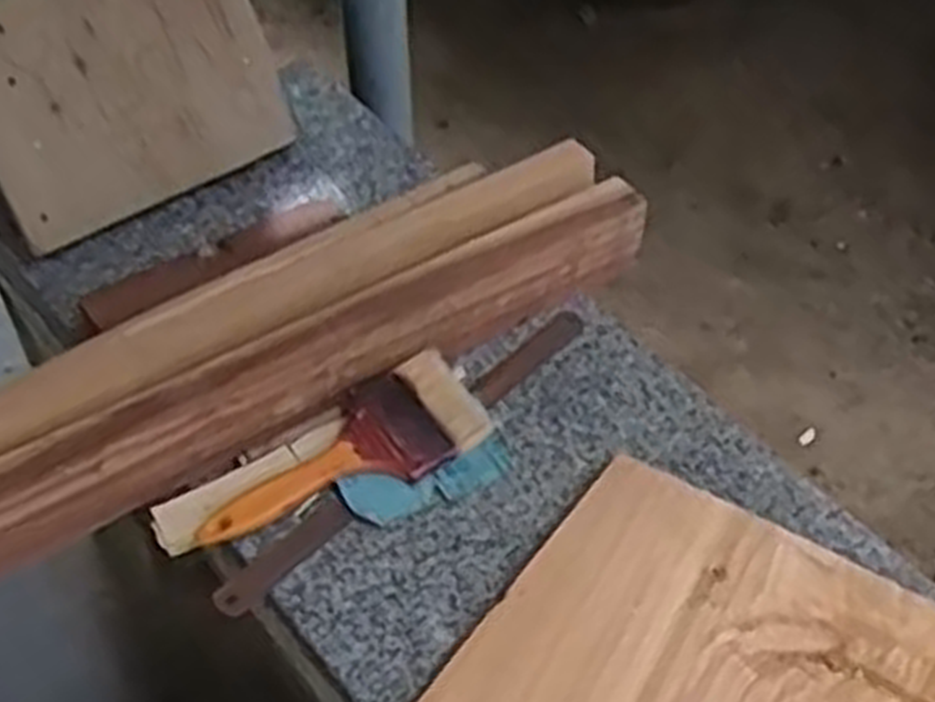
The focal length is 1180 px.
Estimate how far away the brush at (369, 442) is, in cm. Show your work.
Edges: (196, 547), (462, 381)
Real span across the line of sight: about 18.6 cm
Apparent span = sqrt((462 - 196)^2 + (547 - 381)^2) = 314 px
Depth = focal length * real span / apparent span = 1180 * 18.6 / 314 = 69.9 cm
